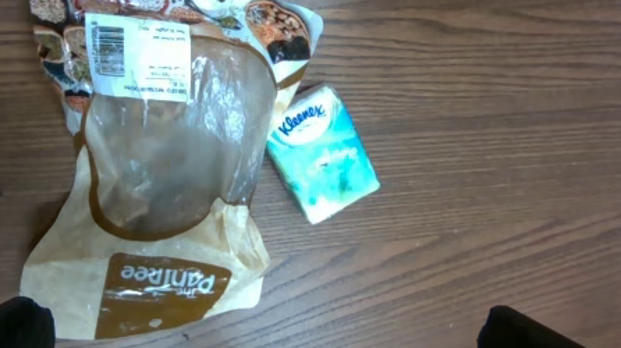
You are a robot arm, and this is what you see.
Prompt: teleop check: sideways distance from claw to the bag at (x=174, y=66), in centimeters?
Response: 4.3 centimeters to the left

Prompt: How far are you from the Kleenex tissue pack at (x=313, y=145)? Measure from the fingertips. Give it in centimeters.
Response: 18.7 centimeters

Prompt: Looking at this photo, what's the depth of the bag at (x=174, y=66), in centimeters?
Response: 22.1 centimeters

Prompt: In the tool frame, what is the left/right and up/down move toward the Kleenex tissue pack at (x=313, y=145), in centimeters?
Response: 3.1 centimeters to the right, 3.7 centimeters down

